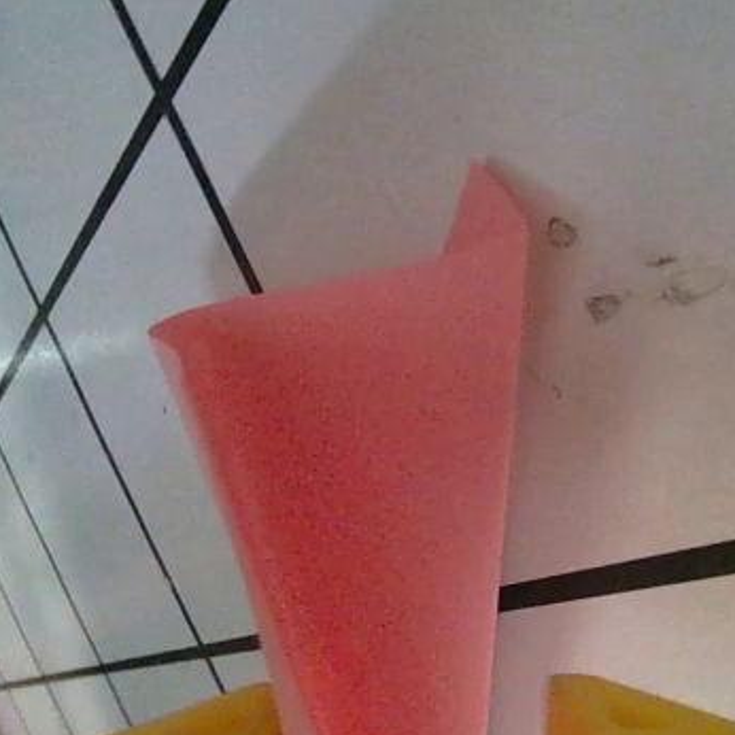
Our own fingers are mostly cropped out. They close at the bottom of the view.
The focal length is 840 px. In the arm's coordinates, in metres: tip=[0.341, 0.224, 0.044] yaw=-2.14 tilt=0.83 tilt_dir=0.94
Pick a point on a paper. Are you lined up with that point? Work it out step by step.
Paper: pixel (379, 489)
Going straight down, the gripper lands at: (419, 722)
Error right in the picture ≈ -0.009 m
Error up in the picture ≈ 0.025 m
Picture right, in the arm's axes = (cos(yaw), sin(yaw)) = (cos(-2.14), sin(-2.14)) = (-0.539, -0.842)
Picture up, in the arm's axes = (-sin(yaw), cos(yaw)) = (0.842, -0.539)
Move = error right · picture right + error up · picture up = -0.009 · (-0.539, -0.842) + 0.025 · (0.842, -0.539) = (0.026, -0.006) m
Goal = tip + move = (0.341, 0.224) + (0.026, -0.006) = (0.367, 0.218) m
Length of the move = √(0.026² + (-0.006)²) = 0.027 m
Lined up (within 0.02 m)? 0.027 ≥ 0.02, so no
